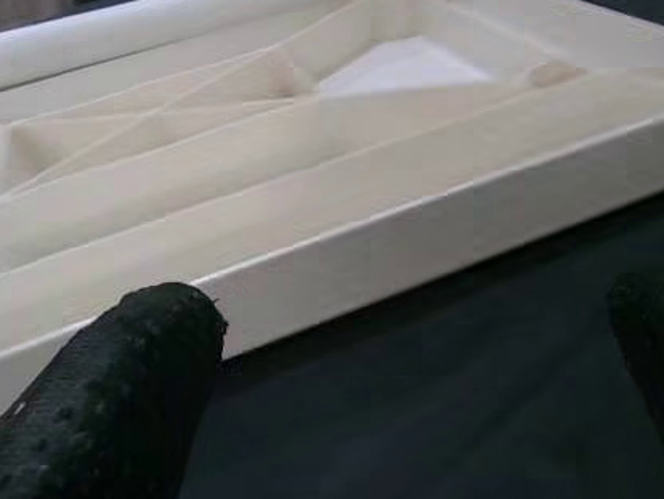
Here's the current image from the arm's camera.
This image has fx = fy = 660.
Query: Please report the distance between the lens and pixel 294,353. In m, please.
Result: Roughly 0.195 m from the viewpoint.
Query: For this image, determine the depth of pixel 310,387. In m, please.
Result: Somewhere near 0.183 m.
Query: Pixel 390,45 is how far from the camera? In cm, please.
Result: Its depth is about 39.9 cm.
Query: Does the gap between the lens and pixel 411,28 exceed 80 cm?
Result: No.
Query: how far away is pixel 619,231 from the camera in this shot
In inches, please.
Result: The depth is 8.0 in.
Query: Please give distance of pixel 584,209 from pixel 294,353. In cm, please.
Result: 10.7 cm
